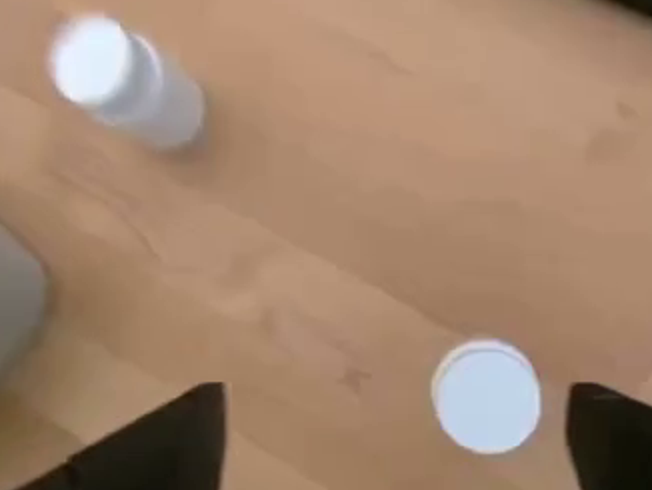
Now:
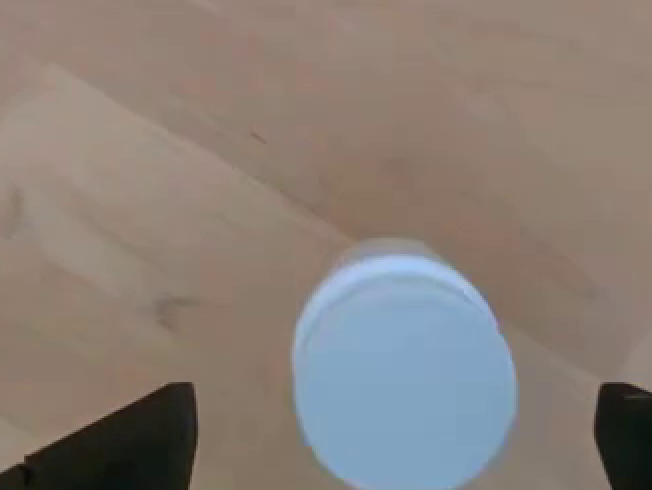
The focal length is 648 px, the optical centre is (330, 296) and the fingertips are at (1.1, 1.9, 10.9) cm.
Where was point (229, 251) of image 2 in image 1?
[390, 344]
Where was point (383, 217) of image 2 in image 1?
[480, 324]
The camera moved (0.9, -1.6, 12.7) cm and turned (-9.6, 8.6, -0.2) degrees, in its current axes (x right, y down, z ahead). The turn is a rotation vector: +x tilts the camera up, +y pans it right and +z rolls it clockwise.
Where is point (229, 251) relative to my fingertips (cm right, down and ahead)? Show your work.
Same point in image 1: (390, 344)
Lens distortion: small
With the camera's turn undone = (390, 344) rotated by (9.6, -8.6, 0.2) degrees = (292, 235)
Parallax in x = 292 - 229 = 63 px
Pixels from centre = 292 - 330 = -38 px
Depth = (focal length * move right - pixels from centre * move ahead) / parallax = (648 * 0.9 - (-38) * 12.7) / 63 = (583.2 - (-482.6)) / 63 = 1065.8 / 63 = 16.9 cm
Right of the camera = (x - centre x) * depth / focal length = (229 - 330) * 16.9 / 648 = -2.6 cm
Down from the camera = (y - centre y) * depth / focal length = (251 - 296) * 16.9 / 648 = -1.2 cm
Offset = (right, down, depth) - fingertips = (-2.6, -1.2, 16.9) - (1.1, 1.9, 10.9) = (-3.7, -3.1, 6.0) cm
Is that point where the fingertips would close? no
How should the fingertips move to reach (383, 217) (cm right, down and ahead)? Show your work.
Same point in image 1: (480, 324)
Lens distortion: small
With the camera's turn undone = (480, 324) rotated by (9.6, -8.6, 0.2) degrees = (381, 216)
Parallax in x = 381 - 383 = -2 px, too small to triangulate
Estimated depth: about 16.6 cm
Right of the camera = (x - centre x) * depth / focal length = (383 - 330) * 16.6 / 648 = 1.4 cm
Down from the camera = (y - centre y) * depth / focal length = (217 - 296) * 16.6 / 648 = -2.0 cm
Offset = (right, down, depth) - fingertips = (1.4, -2.0, 16.6) - (1.1, 1.9, 10.9) = (0.3, -3.9, 5.7) cm
Is that point where the fingertips would close? no
